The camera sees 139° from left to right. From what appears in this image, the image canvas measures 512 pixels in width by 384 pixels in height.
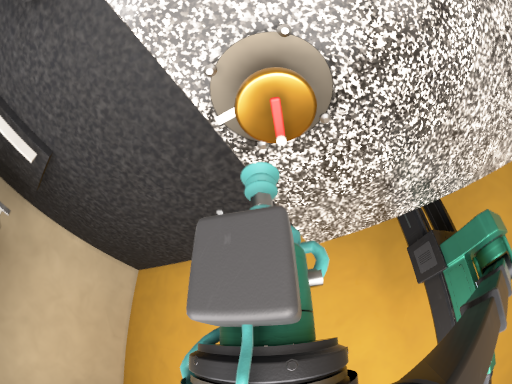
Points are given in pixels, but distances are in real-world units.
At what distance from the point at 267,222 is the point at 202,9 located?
18.8cm

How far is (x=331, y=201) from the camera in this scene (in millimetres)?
338

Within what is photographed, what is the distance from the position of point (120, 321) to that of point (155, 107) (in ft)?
10.52

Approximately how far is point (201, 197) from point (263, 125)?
153.5 cm

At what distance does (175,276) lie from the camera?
101.99 inches

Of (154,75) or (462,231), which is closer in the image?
(462,231)

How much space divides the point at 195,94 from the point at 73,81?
4.338 ft

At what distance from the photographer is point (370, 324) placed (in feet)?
4.06

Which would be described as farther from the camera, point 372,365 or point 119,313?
point 119,313

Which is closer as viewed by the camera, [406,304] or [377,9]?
[377,9]

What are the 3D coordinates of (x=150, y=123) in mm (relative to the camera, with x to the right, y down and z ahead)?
(-630, -409, 1110)

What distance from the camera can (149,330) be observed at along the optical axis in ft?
7.29

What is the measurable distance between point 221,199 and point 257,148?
56.55 inches

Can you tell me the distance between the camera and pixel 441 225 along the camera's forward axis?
82.9 cm

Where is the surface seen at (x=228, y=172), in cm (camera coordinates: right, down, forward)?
(-18.9, -13.4, 143.9)

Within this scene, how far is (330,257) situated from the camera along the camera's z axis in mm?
1759

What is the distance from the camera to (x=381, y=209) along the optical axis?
0.36m

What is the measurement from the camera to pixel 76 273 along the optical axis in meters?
2.08

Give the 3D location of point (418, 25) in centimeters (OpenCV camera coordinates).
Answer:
(16.8, -17.2, 12.2)

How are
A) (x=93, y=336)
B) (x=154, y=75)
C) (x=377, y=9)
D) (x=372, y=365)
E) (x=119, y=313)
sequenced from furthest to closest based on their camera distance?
(x=119, y=313)
(x=93, y=336)
(x=372, y=365)
(x=154, y=75)
(x=377, y=9)

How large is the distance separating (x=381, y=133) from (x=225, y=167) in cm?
123.0

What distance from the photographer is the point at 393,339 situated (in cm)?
106.5

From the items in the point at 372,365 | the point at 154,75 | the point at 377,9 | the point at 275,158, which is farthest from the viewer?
the point at 372,365
